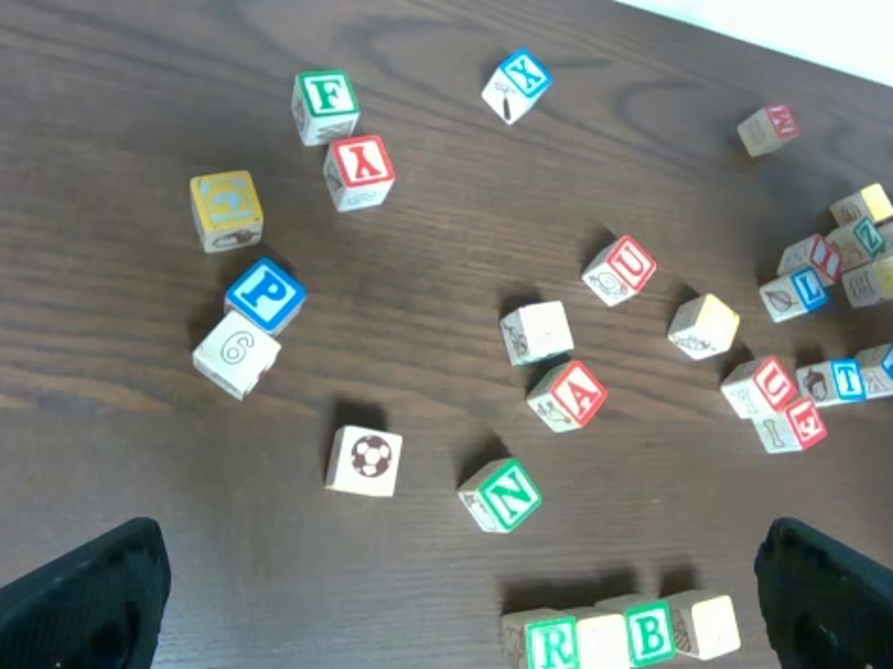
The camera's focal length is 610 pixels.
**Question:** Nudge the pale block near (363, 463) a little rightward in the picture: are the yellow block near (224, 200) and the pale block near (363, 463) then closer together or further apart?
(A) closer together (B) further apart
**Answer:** B

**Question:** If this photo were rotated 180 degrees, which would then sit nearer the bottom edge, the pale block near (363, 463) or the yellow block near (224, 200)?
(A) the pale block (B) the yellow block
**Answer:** B

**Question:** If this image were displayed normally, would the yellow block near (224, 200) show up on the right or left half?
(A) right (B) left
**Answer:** B

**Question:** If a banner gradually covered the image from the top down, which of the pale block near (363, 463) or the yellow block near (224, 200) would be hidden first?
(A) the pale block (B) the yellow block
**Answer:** B

